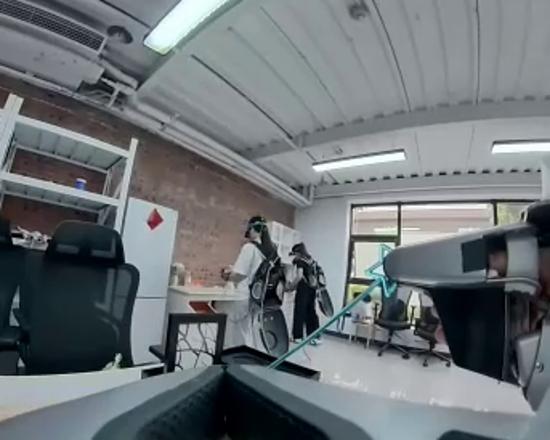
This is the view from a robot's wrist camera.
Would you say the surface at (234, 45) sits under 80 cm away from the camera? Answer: no
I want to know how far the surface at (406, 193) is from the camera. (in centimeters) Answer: 428
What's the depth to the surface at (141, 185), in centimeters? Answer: 236
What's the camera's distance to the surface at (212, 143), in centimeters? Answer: 277
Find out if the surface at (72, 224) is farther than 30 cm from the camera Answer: yes
